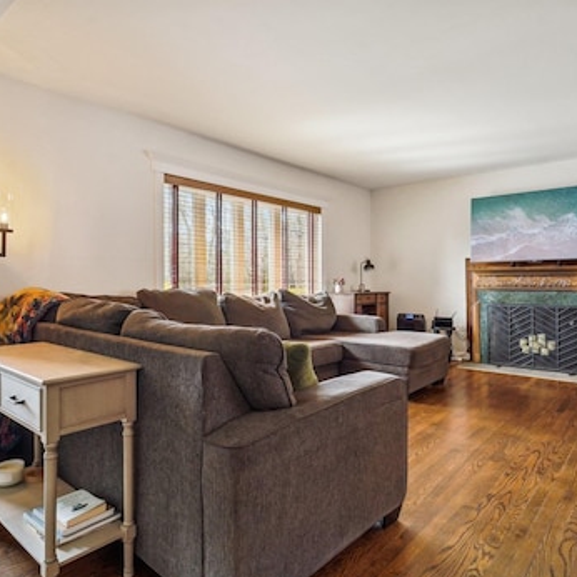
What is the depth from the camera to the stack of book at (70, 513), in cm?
154.0
